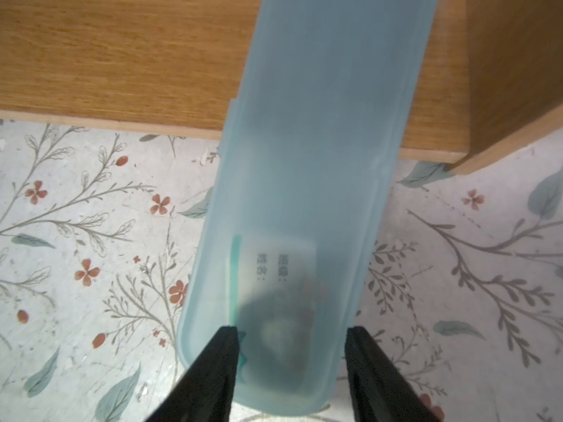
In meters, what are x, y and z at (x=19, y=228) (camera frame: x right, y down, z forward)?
(-0.165, 0.010, 0.156)

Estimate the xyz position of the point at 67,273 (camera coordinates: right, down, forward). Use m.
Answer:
(-0.127, 0.035, 0.146)

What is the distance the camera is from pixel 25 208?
0.158 m

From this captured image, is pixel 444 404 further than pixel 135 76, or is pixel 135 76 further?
pixel 135 76

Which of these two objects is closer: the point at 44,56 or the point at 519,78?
the point at 519,78

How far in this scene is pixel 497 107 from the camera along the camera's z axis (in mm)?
94

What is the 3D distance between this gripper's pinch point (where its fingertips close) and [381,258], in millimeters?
65

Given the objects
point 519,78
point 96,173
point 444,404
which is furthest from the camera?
point 96,173

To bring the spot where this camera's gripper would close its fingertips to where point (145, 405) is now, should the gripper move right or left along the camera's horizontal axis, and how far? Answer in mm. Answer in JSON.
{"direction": "left", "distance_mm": 76}

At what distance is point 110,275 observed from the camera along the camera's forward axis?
0.143 metres

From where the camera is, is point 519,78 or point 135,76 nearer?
point 519,78

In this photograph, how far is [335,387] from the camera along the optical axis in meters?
0.119

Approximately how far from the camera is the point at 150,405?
0.419ft

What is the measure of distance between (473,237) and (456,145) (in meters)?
0.049

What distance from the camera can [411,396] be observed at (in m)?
0.061

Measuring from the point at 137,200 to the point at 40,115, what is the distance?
0.072 m

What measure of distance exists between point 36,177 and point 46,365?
0.108m

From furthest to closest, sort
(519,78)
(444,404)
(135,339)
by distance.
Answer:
(135,339), (444,404), (519,78)

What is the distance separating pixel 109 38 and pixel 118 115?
5.2 centimetres

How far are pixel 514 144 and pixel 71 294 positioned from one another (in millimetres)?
235

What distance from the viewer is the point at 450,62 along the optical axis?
118 mm

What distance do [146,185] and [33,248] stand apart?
7.8cm

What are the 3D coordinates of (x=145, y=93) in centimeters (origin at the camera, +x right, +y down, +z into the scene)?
(-7.8, -6.3, 13.9)

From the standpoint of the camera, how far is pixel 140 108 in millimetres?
137

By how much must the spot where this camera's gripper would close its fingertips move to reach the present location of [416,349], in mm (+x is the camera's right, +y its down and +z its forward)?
(64, 16, 23)

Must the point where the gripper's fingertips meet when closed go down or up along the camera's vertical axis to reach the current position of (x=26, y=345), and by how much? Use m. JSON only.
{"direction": "down", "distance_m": 0.022}

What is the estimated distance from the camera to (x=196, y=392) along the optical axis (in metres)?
0.066
